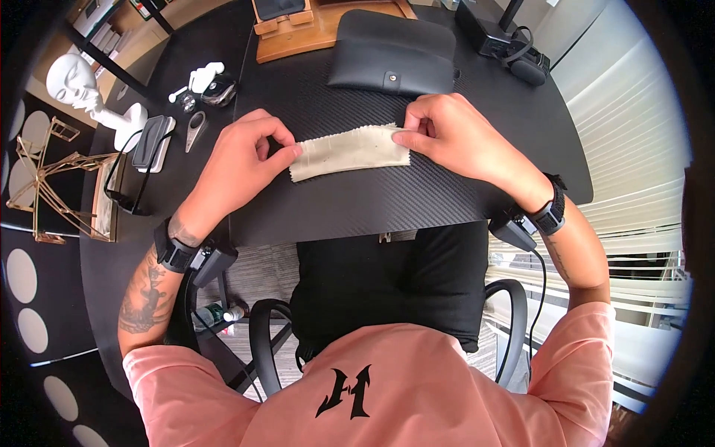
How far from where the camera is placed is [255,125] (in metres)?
0.202

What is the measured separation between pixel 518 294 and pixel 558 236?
277 millimetres

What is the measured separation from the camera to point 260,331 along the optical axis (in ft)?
1.279

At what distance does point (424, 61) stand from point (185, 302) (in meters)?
0.465

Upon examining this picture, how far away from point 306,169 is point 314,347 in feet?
1.333

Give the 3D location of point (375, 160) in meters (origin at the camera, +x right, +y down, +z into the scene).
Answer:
(0.027, -0.066, 0.249)

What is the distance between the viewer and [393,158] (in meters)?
0.245

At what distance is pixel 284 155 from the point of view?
0.233m

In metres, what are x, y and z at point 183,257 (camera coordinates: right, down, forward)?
(-0.174, 0.040, 0.190)

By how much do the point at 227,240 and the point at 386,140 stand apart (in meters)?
0.225

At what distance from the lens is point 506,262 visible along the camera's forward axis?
0.974m

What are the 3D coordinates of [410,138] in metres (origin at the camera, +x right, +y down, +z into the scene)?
(0.063, -0.085, 0.225)

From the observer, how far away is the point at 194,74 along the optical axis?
0.282 meters

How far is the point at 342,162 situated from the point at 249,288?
1.000 metres

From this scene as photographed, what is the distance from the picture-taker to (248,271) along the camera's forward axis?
103.3cm

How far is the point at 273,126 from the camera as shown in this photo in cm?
21.8

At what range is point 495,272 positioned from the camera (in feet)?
2.909

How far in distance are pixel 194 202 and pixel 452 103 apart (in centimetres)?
26.2
